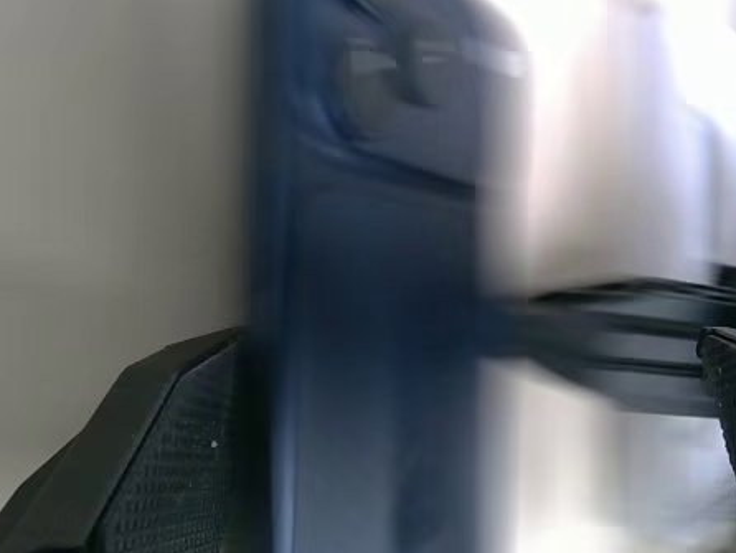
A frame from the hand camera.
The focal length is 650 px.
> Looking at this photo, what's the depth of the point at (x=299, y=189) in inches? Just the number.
3.8
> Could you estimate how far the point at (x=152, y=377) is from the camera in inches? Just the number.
3.0
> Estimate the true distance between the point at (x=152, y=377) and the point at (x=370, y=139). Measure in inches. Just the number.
2.1
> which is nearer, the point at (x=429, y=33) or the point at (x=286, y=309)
point at (x=286, y=309)
